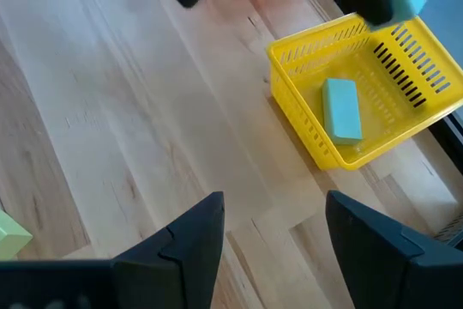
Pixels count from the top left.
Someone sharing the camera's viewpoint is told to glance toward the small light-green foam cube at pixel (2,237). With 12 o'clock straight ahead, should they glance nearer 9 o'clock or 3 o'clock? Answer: 9 o'clock
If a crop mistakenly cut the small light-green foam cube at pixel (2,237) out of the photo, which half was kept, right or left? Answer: right
